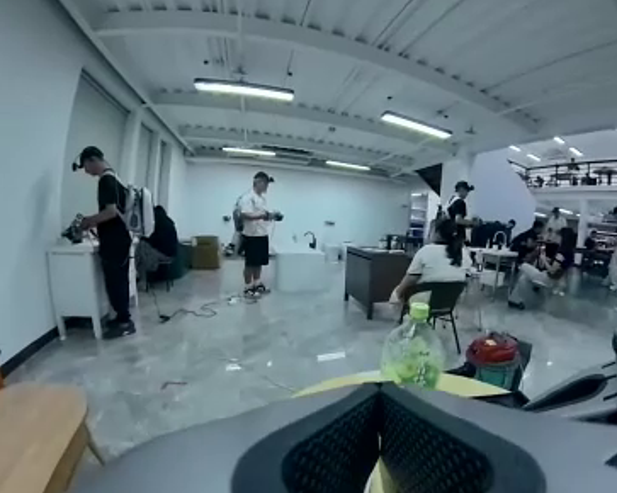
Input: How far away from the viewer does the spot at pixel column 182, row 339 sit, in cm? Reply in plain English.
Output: The camera is 220 centimeters from the spot at pixel column 182, row 339.
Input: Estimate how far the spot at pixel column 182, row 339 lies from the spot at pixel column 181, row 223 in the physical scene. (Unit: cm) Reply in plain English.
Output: Looks like 396 centimeters.
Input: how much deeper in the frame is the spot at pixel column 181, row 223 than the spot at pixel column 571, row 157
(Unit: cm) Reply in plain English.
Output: Looks like 251 centimeters.
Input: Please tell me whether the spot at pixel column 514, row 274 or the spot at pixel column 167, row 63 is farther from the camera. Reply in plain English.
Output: The spot at pixel column 514, row 274, by depth.
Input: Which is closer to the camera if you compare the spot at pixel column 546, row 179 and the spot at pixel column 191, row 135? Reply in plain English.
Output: The spot at pixel column 546, row 179 sits closer.
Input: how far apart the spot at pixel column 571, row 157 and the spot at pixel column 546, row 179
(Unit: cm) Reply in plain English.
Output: It comes to 67 centimeters.
